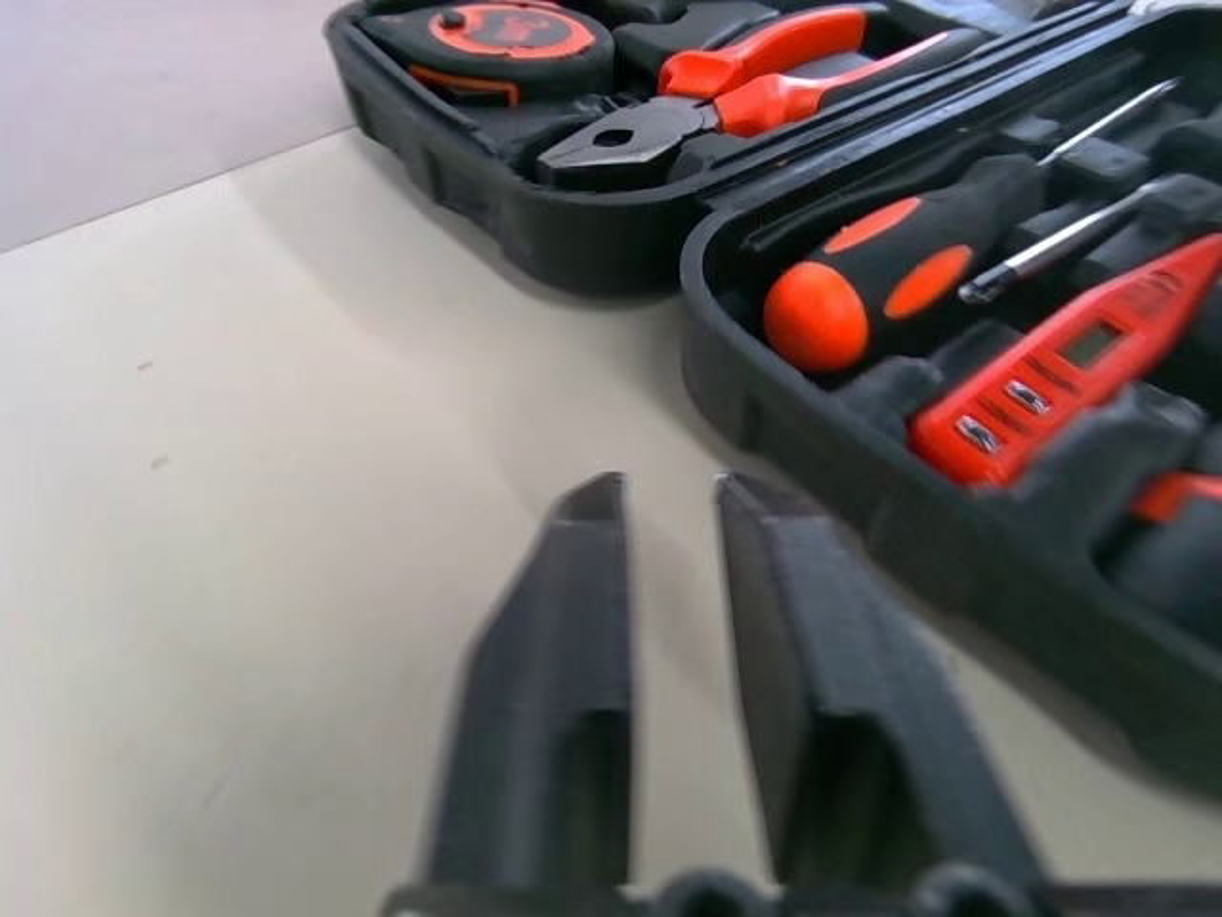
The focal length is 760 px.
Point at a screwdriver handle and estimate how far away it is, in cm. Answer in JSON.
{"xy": [846, 300], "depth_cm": 14.2}
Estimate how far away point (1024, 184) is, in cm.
17.1
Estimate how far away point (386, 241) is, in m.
0.189
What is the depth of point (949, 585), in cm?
12.0
